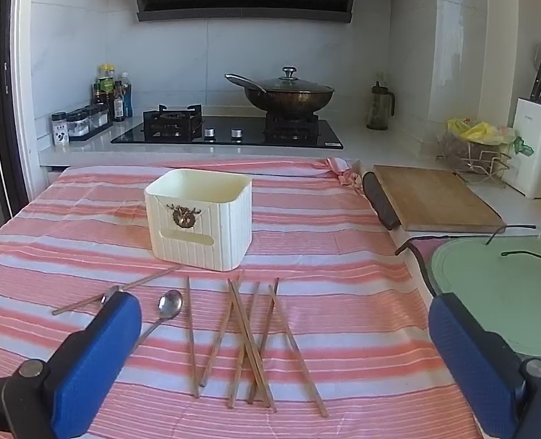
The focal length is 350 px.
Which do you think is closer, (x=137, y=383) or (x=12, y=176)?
(x=137, y=383)

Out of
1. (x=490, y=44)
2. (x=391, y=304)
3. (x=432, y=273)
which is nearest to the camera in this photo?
(x=432, y=273)

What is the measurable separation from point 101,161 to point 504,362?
3.513 ft

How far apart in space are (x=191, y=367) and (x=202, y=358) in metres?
0.021

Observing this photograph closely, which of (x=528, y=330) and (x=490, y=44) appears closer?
(x=528, y=330)

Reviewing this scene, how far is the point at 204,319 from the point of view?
46.3 centimetres

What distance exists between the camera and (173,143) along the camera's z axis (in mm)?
1035

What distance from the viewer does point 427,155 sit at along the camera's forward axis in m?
1.015

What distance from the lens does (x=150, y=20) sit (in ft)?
4.174

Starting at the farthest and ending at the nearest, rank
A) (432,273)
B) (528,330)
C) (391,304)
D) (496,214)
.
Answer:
(496,214) → (391,304) → (432,273) → (528,330)

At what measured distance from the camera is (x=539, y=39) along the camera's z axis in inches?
26.45

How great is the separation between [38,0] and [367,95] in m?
1.342

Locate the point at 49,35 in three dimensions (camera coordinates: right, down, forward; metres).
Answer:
(-0.761, -0.600, 0.884)

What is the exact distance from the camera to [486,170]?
828 mm

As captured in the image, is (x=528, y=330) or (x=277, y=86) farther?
(x=277, y=86)

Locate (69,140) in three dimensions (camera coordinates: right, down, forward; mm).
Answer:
(-701, -259, 1043)

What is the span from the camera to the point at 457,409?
310mm

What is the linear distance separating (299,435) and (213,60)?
140.5 cm

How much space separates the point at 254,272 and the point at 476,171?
68.9 centimetres

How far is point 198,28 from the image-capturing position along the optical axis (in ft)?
4.244

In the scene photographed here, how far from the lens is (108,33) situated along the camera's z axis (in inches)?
50.61

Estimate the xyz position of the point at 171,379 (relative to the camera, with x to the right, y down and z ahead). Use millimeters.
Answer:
(-115, 188, 367)

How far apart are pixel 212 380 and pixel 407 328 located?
0.860 feet
